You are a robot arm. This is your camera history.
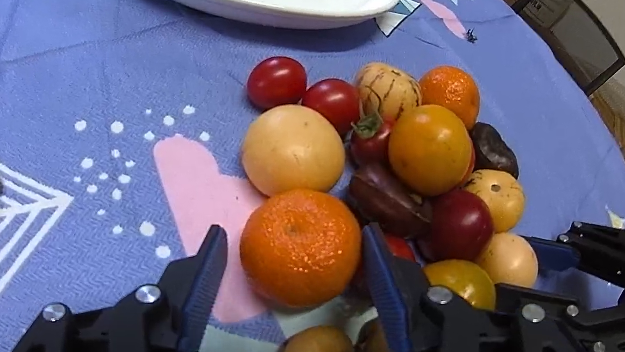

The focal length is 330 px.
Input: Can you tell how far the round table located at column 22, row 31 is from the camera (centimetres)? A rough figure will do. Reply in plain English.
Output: The estimated depth of the round table located at column 22, row 31 from the camera is 15 cm.
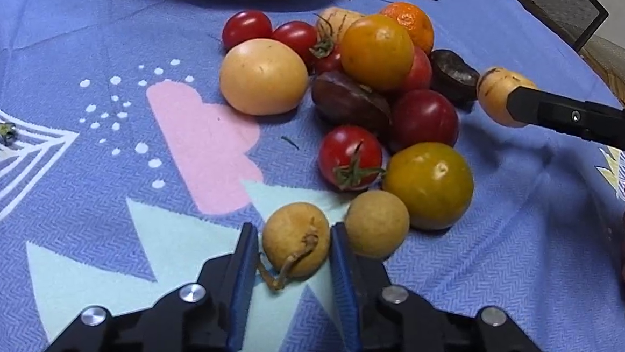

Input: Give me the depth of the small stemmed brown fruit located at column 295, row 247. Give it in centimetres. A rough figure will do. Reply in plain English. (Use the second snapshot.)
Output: From the lens, the small stemmed brown fruit located at column 295, row 247 is about 11 cm away.
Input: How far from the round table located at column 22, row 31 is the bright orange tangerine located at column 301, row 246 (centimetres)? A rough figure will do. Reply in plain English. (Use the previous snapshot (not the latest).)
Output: Taking depth into account, the bright orange tangerine located at column 301, row 246 and the round table located at column 22, row 31 are 21 cm apart.
